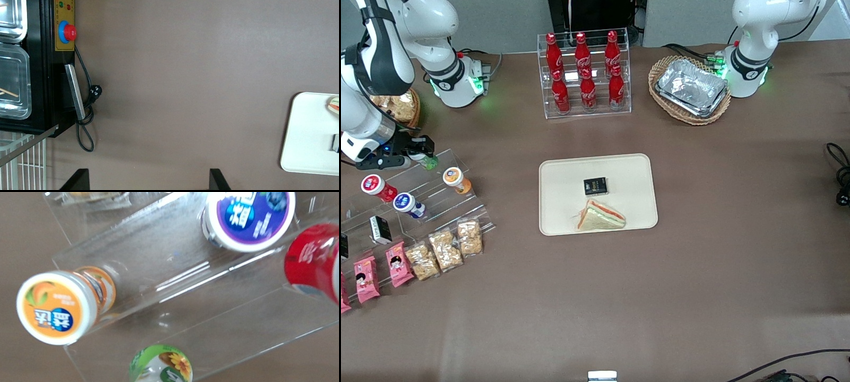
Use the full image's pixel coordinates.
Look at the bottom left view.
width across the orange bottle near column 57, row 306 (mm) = 54
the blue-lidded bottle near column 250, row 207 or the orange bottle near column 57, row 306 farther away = orange bottle
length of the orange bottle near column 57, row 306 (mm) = 90
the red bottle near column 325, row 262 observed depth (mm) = 124
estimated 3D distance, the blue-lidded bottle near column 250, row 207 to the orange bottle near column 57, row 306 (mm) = 147
